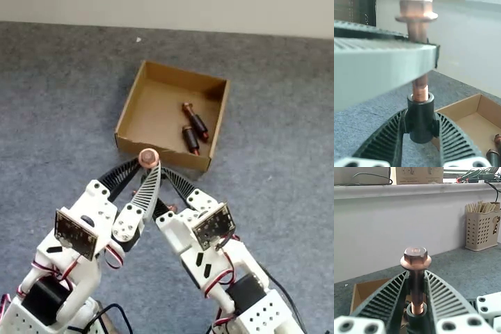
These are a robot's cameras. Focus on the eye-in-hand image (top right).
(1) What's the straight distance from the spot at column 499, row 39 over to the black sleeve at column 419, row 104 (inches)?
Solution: 15.1 in
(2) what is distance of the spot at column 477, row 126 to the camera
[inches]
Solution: 12.6 in
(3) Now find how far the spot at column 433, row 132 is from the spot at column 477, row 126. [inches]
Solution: 9.7 in
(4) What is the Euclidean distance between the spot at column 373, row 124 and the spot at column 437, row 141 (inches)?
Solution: 5.0 in
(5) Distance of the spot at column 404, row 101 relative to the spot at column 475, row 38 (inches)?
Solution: 10.6 in
